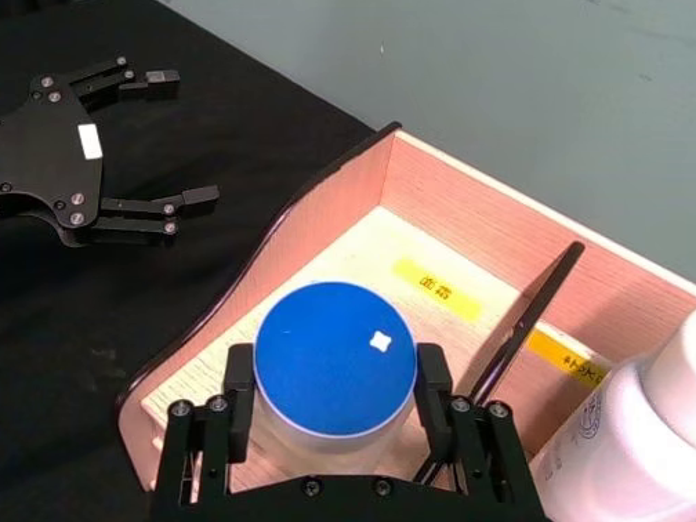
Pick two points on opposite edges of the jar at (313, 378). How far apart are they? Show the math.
True size ≈ 4.6 cm
Endpoints: (255, 377), (414, 380)
Size in pixels = sqrt((414 - 255)^2 + (380 - 377)^2) = 159 px
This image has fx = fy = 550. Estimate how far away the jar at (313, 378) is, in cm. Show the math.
Depth = focal length * true size / size in pixels = 550 * 4.6 / 159 = 15.9 cm
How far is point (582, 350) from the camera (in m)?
0.21
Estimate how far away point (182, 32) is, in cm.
65.6
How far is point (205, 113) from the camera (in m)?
0.54
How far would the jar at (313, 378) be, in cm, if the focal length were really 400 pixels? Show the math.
Depth = focal length * true size / size in pixels = 400 * 4.6 / 159 = 11.6 cm
